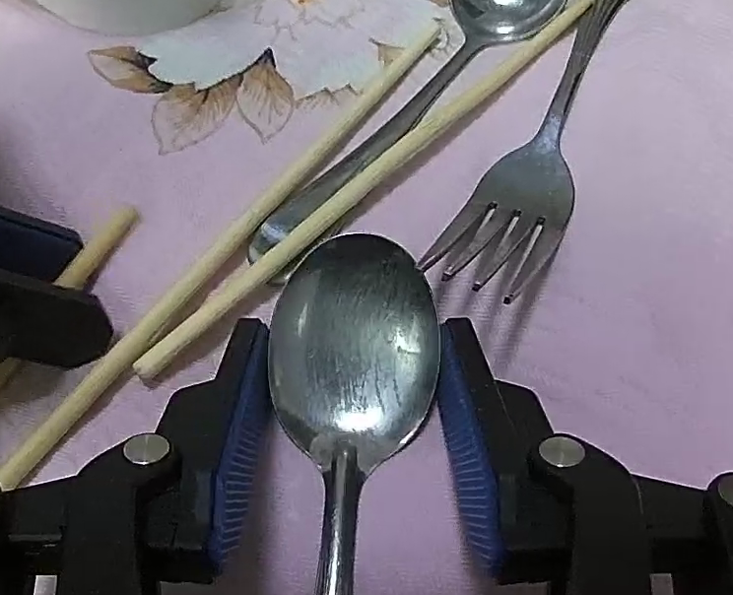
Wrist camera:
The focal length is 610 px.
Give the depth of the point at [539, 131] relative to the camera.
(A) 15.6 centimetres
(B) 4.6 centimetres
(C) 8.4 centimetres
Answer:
A
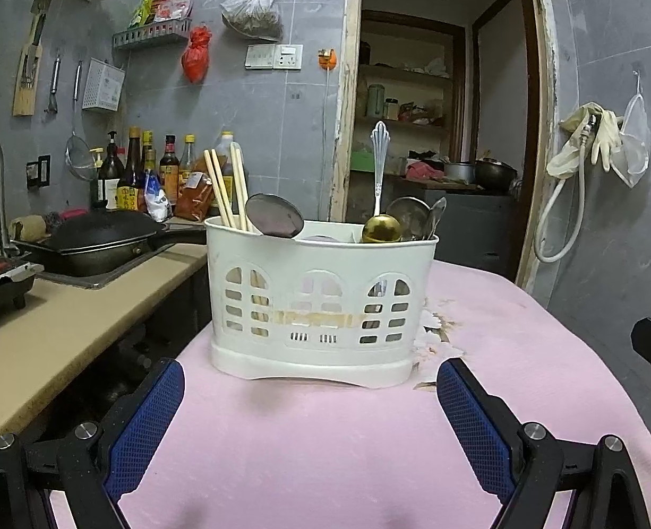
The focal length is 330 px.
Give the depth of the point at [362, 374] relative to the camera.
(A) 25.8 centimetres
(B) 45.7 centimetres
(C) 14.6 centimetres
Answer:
A
